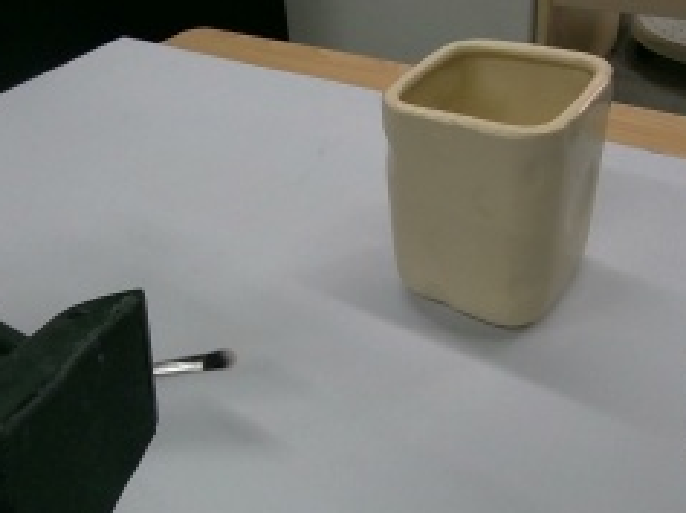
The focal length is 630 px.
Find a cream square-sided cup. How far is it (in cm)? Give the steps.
Location: (458, 218)
Edge pixels: (464, 310), (505, 41)
Size in the image = sqrt((505 - 464)^2 + (310 - 41)^2) = 272 px
Actual size: about 12.7 cm
Depth = focal length * actual size / size in the image = 630 * 12.7 / 272 = 29.4 cm
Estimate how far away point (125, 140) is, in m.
0.496
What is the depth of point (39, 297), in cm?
35.8
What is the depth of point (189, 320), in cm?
33.1
